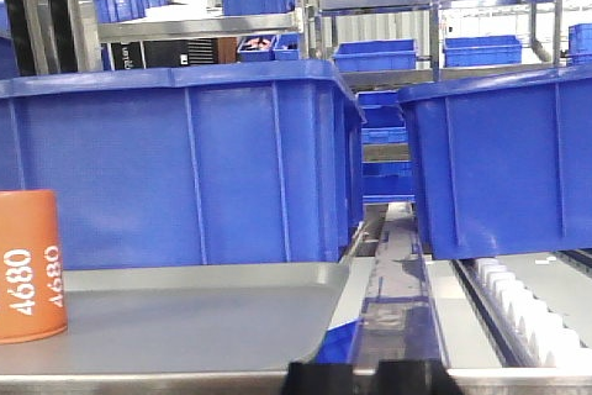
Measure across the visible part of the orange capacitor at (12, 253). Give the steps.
Real size ≈ 8.2 cm
Edge pixels: (7, 190), (21, 342)
Size in pixels = √((21 - 7)² + (342 - 190)²) = 153 px
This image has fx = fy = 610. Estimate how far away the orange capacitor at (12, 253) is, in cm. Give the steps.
Distance from the camera = focal length · real size / size in pixels = 610 · 8.2 / 153 = 32.7 cm
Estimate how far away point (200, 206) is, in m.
0.47
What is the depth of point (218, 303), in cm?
42.1
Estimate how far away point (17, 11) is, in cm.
86.4
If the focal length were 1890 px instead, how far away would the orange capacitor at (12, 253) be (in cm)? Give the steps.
Distance from the camera = focal length · real size / size in pixels = 1890 · 8.2 / 153 = 101.3 cm
